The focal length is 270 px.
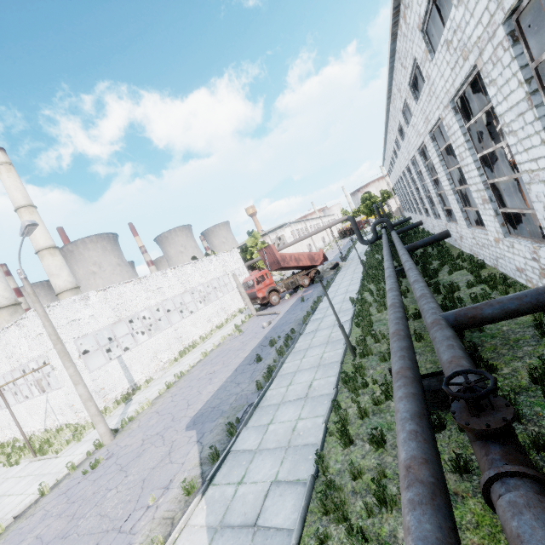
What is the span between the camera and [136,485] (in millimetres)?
8531

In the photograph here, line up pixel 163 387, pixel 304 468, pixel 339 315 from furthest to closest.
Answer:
1. pixel 163 387
2. pixel 339 315
3. pixel 304 468

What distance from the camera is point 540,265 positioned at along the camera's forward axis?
7.99 meters

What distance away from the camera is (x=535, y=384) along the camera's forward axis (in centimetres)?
564

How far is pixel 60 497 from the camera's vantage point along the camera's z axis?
9953mm

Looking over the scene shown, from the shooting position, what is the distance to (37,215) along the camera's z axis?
37000 millimetres

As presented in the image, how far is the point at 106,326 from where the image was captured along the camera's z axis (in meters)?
20.3

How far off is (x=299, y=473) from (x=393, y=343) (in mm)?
3864

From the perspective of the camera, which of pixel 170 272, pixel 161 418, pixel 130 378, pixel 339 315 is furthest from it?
pixel 170 272

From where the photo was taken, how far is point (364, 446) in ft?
20.0

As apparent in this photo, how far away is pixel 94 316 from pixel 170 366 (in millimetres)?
6848

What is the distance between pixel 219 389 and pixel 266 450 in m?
6.17

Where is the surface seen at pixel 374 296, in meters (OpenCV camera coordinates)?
(5.98, 1.43, 16.02)

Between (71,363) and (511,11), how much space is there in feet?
59.1

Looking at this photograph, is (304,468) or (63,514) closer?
(304,468)

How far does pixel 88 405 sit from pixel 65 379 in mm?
6476

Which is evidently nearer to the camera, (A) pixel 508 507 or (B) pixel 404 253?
(A) pixel 508 507

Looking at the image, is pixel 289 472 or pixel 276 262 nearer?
pixel 289 472

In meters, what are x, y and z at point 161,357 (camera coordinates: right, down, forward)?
(-9.44, 7.20, 23.14)

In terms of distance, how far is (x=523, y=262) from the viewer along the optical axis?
9.06 meters

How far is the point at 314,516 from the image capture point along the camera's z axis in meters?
5.07

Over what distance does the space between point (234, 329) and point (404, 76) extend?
20.4 meters

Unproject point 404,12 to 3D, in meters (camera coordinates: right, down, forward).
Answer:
(4.78, -9.40, 9.84)
